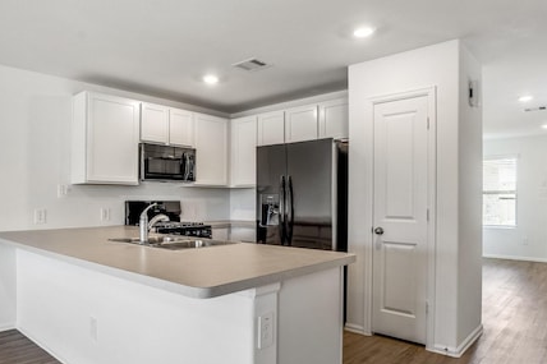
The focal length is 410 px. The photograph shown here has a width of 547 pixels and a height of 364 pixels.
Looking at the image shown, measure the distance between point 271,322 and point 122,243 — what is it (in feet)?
4.44

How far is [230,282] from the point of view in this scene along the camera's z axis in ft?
4.54

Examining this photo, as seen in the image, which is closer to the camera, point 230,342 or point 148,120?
point 230,342

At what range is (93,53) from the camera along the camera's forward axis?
318 cm

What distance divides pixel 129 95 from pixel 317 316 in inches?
131

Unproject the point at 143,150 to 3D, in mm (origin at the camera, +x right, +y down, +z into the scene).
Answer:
(-1308, -317, 4048)

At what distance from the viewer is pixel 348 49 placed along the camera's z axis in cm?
330

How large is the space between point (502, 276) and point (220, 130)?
468 cm

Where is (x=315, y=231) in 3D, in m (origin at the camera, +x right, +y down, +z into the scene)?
(0.35, 0.44, 3.65)

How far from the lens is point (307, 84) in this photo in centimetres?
426

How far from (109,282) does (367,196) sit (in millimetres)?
2194

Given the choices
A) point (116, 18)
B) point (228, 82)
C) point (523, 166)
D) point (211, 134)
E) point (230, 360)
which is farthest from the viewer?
point (523, 166)

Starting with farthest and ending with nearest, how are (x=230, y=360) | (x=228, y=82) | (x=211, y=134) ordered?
1. (x=211, y=134)
2. (x=228, y=82)
3. (x=230, y=360)

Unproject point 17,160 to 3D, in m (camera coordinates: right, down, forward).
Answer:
(-2.25, -0.19, 3.42)

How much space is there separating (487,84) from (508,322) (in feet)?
7.61

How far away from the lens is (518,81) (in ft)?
14.1

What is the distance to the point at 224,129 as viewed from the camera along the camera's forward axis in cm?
501

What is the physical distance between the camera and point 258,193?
13.6ft

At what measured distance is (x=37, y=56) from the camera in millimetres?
3209

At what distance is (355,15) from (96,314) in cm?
243

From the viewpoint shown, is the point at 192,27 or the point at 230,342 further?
the point at 192,27

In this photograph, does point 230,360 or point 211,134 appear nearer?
point 230,360

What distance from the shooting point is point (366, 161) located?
354 cm
